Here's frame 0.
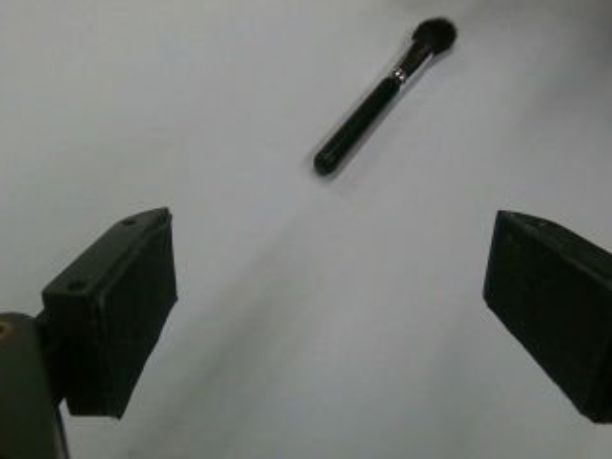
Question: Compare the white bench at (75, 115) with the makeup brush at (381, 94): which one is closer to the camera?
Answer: The white bench

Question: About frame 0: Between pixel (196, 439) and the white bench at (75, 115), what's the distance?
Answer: 0.150 meters

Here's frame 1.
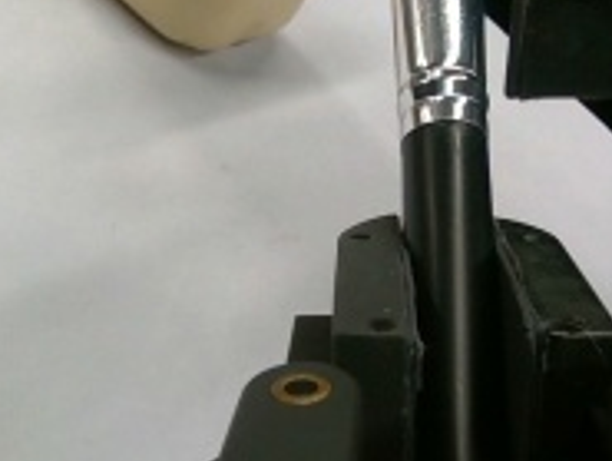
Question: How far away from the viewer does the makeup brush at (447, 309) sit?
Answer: 0.089 meters

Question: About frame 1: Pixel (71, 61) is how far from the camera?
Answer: 0.256 meters

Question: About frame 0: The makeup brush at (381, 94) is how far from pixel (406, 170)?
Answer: 0.044 meters

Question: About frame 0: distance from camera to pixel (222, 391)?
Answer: 0.145 meters

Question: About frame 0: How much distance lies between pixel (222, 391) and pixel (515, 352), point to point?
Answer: 0.123 meters

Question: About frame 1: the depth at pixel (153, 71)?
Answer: 0.275 meters

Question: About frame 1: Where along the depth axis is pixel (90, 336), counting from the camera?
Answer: 0.189 meters

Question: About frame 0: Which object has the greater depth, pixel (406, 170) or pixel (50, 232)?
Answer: Pixel (406, 170)

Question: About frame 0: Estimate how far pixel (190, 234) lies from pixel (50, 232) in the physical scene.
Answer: 0.053 meters

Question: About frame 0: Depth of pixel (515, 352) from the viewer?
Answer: 0.179 meters

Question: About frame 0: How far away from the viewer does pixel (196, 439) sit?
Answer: 0.136 meters

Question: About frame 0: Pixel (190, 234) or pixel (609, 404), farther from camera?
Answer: Pixel (190, 234)

